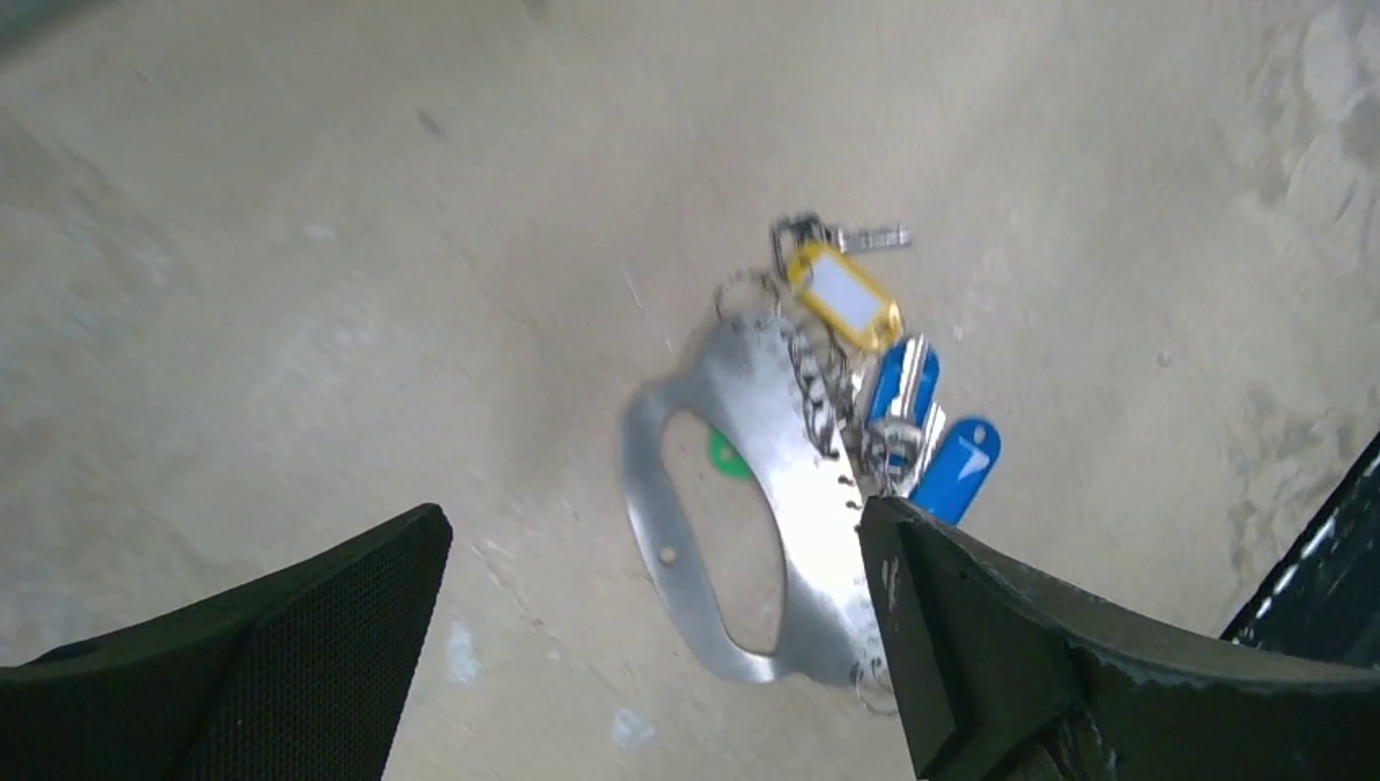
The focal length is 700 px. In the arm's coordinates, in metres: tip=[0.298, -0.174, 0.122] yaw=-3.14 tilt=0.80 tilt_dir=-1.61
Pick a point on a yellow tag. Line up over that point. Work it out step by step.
Yellow tag: at (840, 293)
Where the gripper would land: (660, 447)
Error right in the image ≈ 0.065 m
Error up in the image ≈ 0.057 m
Image right, in the arm's axes = (cos(yaw), sin(yaw)) = (cos(-3.14), sin(-3.14)) = (-1.000, -0.002)
Image up, in the arm's axes = (-sin(yaw), cos(yaw)) = (0.002, -1.000)
Move = error right × image right + error up × image up = 0.065 × (-1.000, -0.002) + 0.057 × (0.002, -1.000) = (-0.065, -0.057) m
Target = tip + move = (0.298, -0.174) + (-0.065, -0.057) = (0.233, -0.231) m
Distance to move = √((-0.065)² + (-0.057)²) = 0.086 m
Lined up before moving (within 0.02 m)? 0.086 ≥ 0.02, so no
